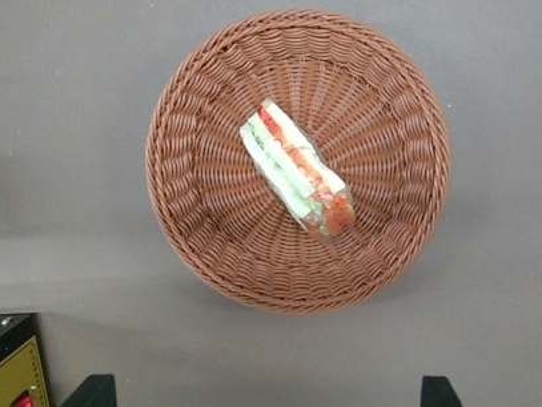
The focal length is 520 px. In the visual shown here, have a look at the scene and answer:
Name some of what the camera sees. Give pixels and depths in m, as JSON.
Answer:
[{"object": "basket", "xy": [189, 132], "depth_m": 0.538}, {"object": "sandwich", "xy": [297, 168], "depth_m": 0.449}]

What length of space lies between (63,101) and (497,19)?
0.455 meters

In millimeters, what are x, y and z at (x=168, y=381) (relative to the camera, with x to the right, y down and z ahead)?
(-120, 210, 614)

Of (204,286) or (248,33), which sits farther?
(204,286)

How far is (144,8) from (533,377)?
588 millimetres

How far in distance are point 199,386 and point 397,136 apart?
0.368 meters

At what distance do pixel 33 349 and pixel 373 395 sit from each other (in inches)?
15.36

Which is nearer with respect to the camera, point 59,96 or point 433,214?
point 433,214

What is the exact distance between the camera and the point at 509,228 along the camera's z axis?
541mm

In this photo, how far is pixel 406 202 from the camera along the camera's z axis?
1.713ft

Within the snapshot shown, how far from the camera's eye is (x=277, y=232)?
555mm

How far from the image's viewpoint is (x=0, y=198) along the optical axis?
592 mm

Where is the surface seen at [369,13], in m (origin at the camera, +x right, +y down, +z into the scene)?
(0.100, -0.190, 0.516)

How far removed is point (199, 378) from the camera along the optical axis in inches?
24.02

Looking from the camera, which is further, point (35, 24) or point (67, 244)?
point (67, 244)

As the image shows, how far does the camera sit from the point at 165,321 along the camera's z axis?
60.0cm

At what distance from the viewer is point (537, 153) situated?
0.524 meters

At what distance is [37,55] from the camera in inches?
21.98
